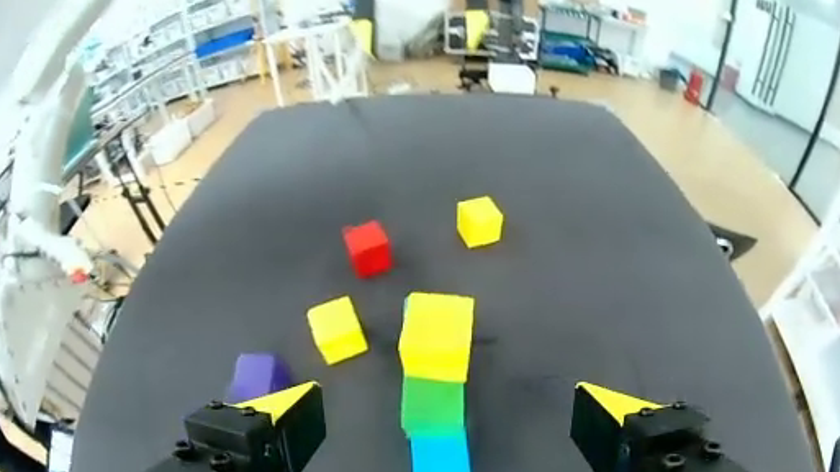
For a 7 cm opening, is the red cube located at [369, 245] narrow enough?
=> yes
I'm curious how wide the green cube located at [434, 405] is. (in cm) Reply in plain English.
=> The green cube located at [434, 405] measures 3.0 cm across.
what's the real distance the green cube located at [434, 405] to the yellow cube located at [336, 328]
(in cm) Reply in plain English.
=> Going straight from the green cube located at [434, 405] to the yellow cube located at [336, 328] covers 9.5 cm.
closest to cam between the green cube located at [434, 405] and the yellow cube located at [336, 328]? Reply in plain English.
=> Of the green cube located at [434, 405] and the yellow cube located at [336, 328], the lower depth value goes to the green cube.
